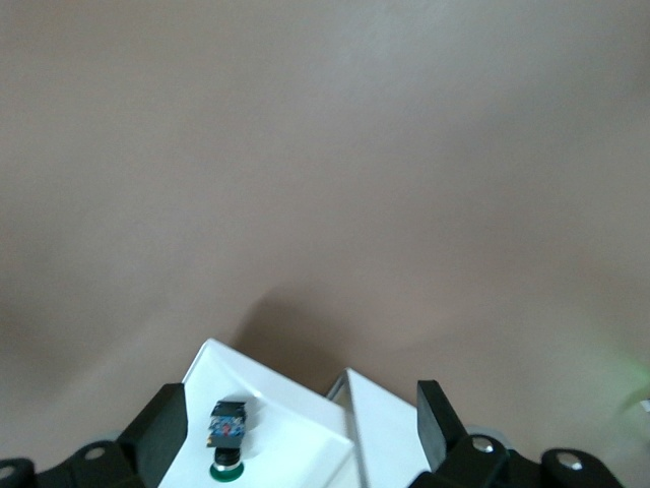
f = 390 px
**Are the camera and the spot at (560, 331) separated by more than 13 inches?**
yep

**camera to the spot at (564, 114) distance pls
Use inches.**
around 19 inches

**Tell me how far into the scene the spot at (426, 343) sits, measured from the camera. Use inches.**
around 21 inches

